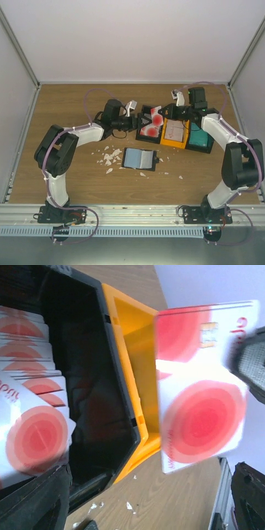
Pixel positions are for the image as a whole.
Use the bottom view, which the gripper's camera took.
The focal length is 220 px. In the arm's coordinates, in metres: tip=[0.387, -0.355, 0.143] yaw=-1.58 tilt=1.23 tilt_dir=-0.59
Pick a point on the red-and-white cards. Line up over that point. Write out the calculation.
Red-and-white cards: pixel (22, 408)
Where the gripper would land: (11, 489)
Offset right in the picture: about -0.014 m (measured in the arm's xy plane; from this camera angle, the point appears right of the landing spot)
Offset up in the picture: about 0.054 m
Picture right, in the arm's axes = (cos(yaw), sin(yaw)) = (cos(-1.58), sin(-1.58)) = (-0.009, -1.000)
Picture up, in the arm's axes = (-sin(yaw), cos(yaw)) = (1.000, -0.009)
Move = offset right * picture right + offset up * picture up = -0.014 * (-0.009, -1.000) + 0.054 * (1.000, -0.009) = (0.054, 0.014) m
Target = tip + move = (0.387, -0.355) + (0.054, 0.014) = (0.441, -0.341) m
Length of the move = sqrt(0.054^2 + 0.014^2) = 0.056 m
Lined up already (within 0.02 m)? 0.056 >= 0.02, so no
